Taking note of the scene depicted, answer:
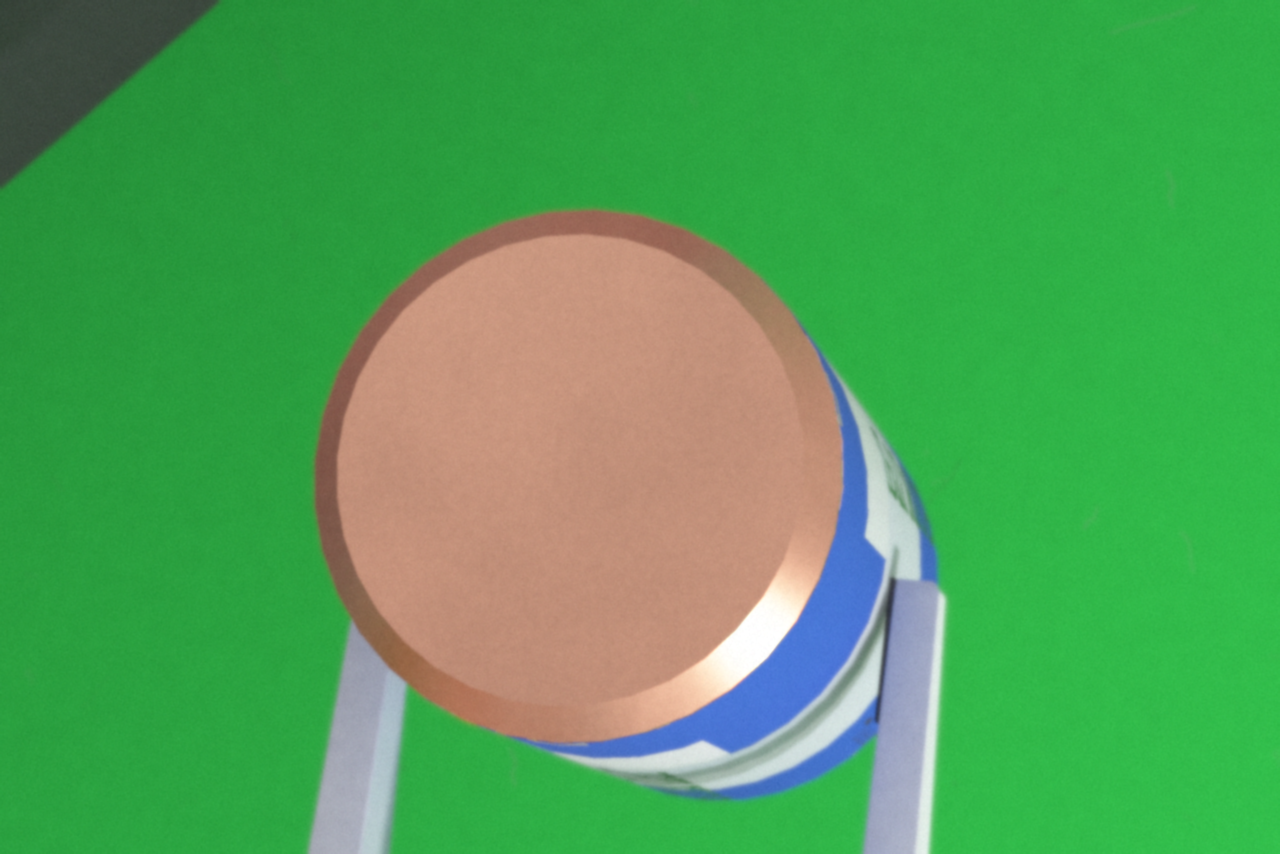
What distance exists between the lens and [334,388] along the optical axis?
45.2 cm

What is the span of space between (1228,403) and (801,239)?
93 millimetres

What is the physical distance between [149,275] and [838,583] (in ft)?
1.040

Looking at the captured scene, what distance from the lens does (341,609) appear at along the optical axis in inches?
28.87

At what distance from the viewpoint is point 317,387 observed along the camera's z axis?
0.737m

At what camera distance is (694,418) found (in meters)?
0.440

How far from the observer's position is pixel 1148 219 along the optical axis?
0.741m

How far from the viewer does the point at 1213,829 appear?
0.730 metres

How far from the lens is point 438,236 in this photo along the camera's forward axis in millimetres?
740

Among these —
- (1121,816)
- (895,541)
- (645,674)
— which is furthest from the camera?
(1121,816)

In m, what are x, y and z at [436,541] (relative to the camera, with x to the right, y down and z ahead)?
(-0.025, 0.014, 0.443)

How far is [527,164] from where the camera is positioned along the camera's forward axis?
29.19 inches

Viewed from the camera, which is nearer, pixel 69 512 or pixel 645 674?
pixel 645 674

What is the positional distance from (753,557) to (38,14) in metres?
0.269

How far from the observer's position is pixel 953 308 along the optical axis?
73.9 cm

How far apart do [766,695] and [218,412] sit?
0.300 m

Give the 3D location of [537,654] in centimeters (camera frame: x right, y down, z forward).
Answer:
(-1.2, 2.7, 43.8)

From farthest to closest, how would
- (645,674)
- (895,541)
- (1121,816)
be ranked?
(1121,816), (895,541), (645,674)

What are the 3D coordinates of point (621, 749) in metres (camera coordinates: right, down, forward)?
(-0.002, 0.040, 0.452)

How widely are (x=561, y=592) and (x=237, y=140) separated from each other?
32.1cm

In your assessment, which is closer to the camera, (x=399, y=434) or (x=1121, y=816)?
(x=399, y=434)
